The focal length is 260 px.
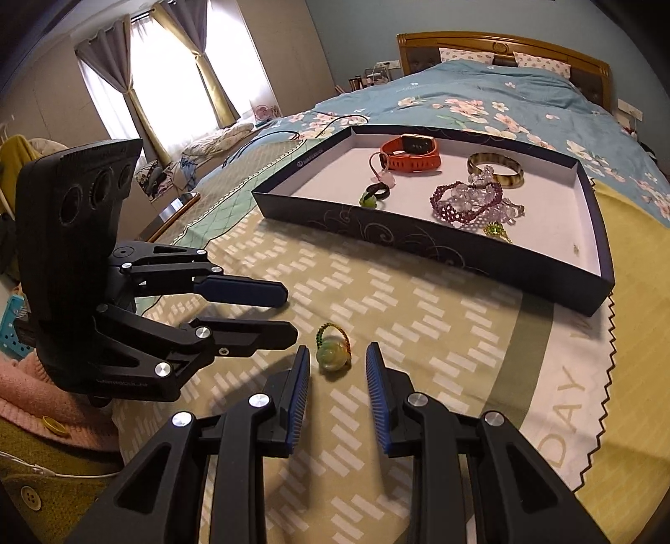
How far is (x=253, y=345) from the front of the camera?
12.1 centimetres

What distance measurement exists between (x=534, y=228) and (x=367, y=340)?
0.513 ft

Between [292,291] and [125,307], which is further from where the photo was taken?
[292,291]

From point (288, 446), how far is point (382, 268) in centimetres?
12.8

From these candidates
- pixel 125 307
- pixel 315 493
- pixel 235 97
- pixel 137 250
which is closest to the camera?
pixel 315 493

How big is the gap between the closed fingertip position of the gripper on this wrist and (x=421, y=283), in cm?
6.9

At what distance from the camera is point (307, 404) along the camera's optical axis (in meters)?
0.123

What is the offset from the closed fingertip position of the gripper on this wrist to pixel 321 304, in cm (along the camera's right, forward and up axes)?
(-1.1, 3.3, 2.7)

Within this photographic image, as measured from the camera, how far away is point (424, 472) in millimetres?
49

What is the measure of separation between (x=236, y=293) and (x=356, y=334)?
0.079 meters

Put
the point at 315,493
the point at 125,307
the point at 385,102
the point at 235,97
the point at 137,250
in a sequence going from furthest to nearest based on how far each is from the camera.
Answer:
the point at 235,97 → the point at 385,102 → the point at 137,250 → the point at 125,307 → the point at 315,493

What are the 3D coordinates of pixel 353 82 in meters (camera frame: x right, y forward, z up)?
(0.160, 1.844, 1.964)

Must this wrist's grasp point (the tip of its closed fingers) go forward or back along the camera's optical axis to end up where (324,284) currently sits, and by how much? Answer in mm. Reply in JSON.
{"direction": "forward", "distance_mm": 43}

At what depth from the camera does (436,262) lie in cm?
15.9

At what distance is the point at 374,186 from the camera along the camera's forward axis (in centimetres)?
22.6

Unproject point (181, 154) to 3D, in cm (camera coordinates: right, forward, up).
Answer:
(-140.5, 178.8, 122.8)

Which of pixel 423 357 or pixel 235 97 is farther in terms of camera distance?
pixel 235 97

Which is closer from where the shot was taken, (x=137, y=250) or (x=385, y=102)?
(x=137, y=250)

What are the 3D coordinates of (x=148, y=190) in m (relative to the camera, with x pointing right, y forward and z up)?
(-1.474, 1.516, 0.781)

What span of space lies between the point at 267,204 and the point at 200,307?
113mm

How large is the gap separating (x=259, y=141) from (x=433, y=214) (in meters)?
0.928

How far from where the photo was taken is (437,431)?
62mm

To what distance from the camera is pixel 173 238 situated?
30.2cm

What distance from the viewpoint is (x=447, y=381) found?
0.111 meters

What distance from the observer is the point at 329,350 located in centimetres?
12.9

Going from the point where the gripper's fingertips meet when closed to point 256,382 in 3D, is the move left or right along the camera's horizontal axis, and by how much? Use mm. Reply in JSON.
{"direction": "left", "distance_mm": 48}

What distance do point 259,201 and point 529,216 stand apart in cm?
24.6
